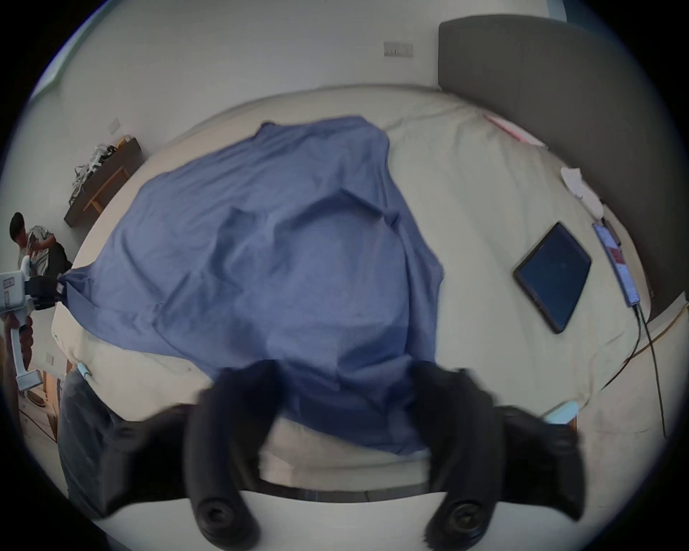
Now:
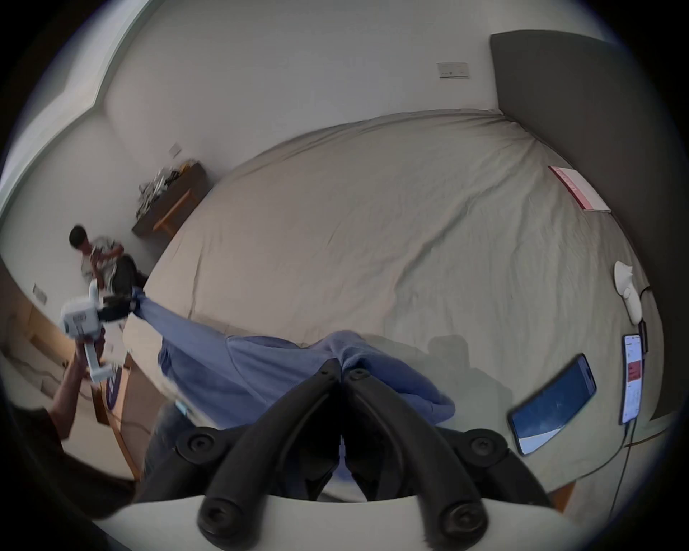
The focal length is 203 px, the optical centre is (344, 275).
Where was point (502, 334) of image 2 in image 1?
[462, 197]
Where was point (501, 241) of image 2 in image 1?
[438, 140]
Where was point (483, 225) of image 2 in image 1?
[417, 131]
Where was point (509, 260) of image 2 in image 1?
[450, 150]
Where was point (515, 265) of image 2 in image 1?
[457, 153]
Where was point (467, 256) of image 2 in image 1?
[403, 145]
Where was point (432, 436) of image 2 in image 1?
on the gripper
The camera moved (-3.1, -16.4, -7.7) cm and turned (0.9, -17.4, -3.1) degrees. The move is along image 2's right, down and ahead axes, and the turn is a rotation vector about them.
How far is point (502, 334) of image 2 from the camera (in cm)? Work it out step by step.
Same point in image 1: (462, 197)
Lens distortion: too large to triangulate
Depth: about 22.7 cm
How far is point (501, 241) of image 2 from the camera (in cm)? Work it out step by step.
Same point in image 1: (438, 140)
Lens distortion: too large to triangulate
Depth: about 30.3 cm
